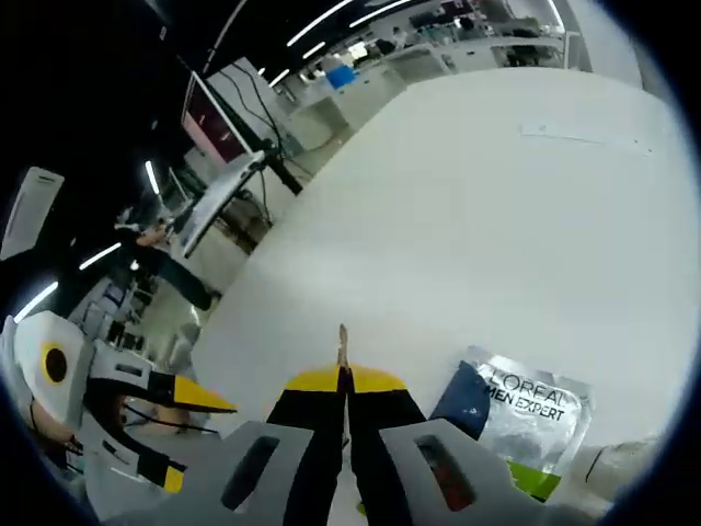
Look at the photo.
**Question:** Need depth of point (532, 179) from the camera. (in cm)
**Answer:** 19.1cm

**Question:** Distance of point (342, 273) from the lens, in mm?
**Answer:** 275mm

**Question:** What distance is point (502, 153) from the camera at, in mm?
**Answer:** 240mm

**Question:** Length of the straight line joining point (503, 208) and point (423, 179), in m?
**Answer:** 0.131m

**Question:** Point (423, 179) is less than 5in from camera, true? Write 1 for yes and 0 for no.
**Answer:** 0

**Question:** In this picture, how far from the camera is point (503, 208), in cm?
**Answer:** 19.8cm

